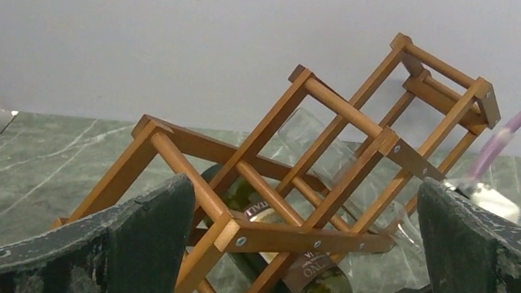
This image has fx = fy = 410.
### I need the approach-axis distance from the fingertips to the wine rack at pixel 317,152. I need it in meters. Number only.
0.208

